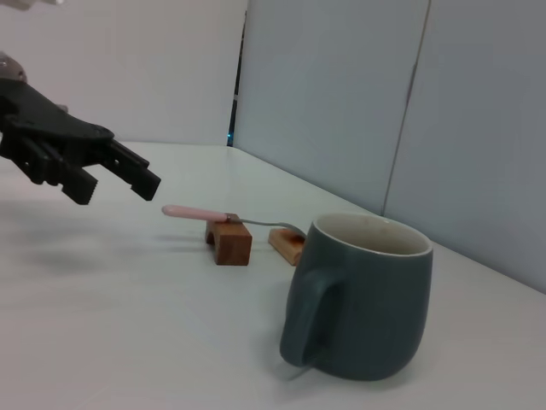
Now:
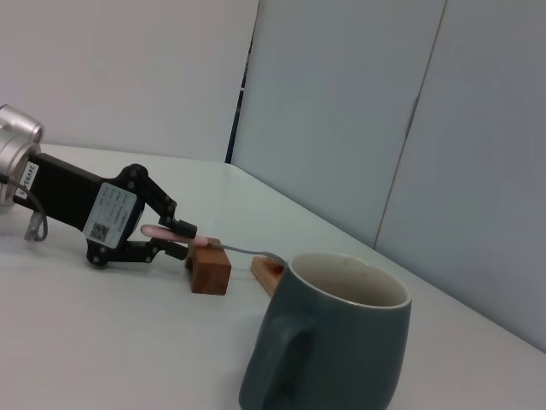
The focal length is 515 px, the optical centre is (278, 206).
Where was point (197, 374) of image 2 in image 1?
[234, 335]
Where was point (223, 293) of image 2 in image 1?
[246, 264]
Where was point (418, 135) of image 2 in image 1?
[418, 100]
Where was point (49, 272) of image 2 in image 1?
[78, 255]
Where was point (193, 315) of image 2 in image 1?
[221, 285]
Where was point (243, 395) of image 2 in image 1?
[283, 346]
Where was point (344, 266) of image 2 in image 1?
[364, 223]
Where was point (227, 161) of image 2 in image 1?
[229, 144]
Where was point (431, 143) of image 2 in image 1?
[432, 107]
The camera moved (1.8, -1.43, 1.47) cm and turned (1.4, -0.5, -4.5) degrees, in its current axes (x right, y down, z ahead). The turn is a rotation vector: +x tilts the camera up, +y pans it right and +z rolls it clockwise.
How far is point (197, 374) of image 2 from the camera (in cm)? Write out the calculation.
Match in image 1: (234, 335)
Lens distortion: small
Corrected for the turn = (234, 335) rotated by (-1.4, 0.5, 4.5) degrees = (228, 345)
Shift in x = 228 - 197 = 31 px
Pixels from centre = 228 - 278 = -50 px
Depth = (focal length × move right - pixels from centre × move ahead) / shift = (515 × 1.8 - (-50) × 1.47) / 31 = (927 - (-73.5)) / 31 = 1000.5 / 31 = 32.3 cm
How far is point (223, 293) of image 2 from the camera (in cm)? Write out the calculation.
Match in image 1: (246, 264)
Lens distortion: small
Corrected for the turn = (246, 264) rotated by (-1.4, 0.5, 4.5) degrees = (245, 274)
Shift in x = 245 - 223 = 22 px
Pixels from centre = 245 - 278 = -33 px
Depth = (focal length × move right - pixels from centre × move ahead) / shift = (515 × 1.8 - (-33) × 1.47) / 22 = (927 - (-48.51)) / 22 = 975.51 / 22 = 44.3 cm
